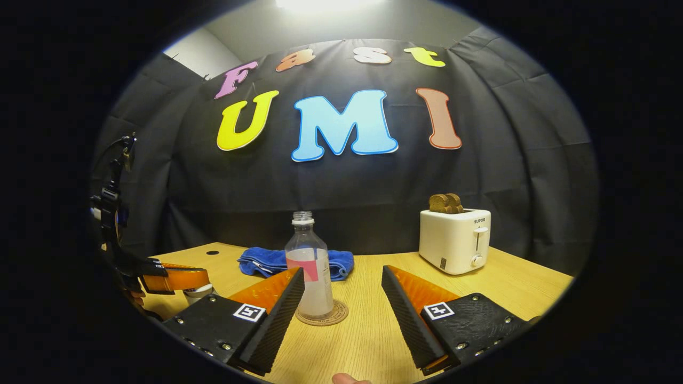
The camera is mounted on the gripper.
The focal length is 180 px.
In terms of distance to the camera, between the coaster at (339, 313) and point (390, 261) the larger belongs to point (390, 261).
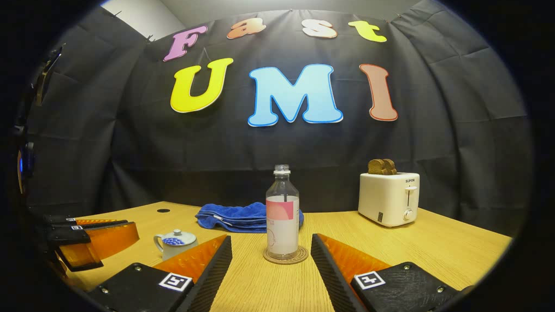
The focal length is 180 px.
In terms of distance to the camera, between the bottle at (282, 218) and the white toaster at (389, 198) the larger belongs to the white toaster.
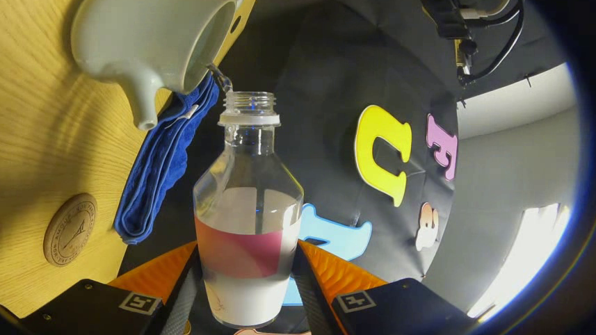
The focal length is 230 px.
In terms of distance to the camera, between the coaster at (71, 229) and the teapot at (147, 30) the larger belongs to the coaster.
